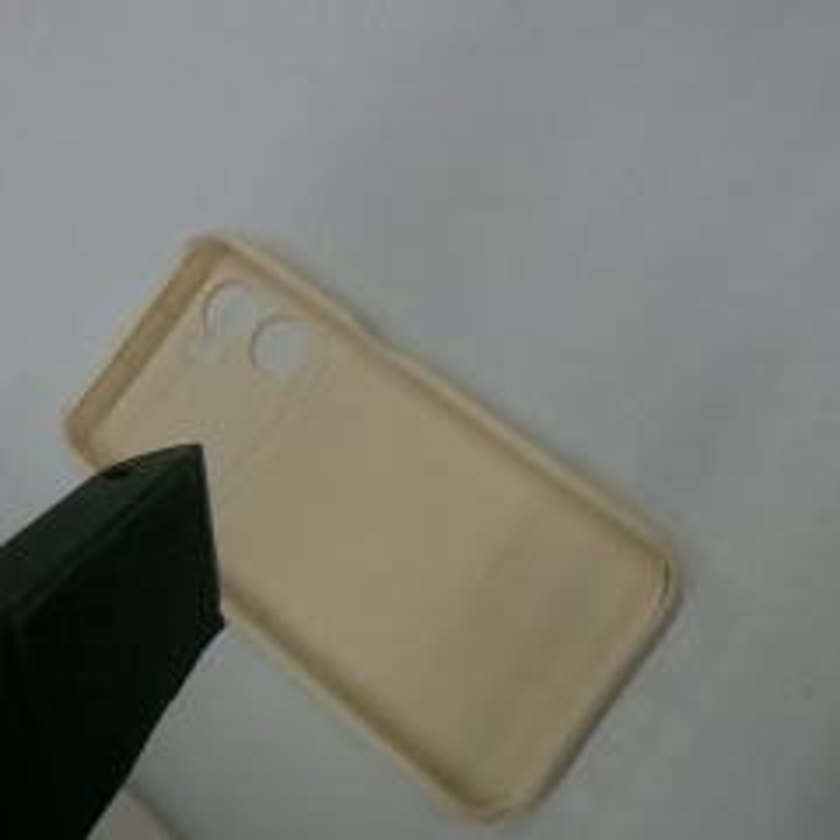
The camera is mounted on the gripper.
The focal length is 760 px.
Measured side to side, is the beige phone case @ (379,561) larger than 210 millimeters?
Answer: no
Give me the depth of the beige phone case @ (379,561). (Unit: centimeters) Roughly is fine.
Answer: 20 centimeters
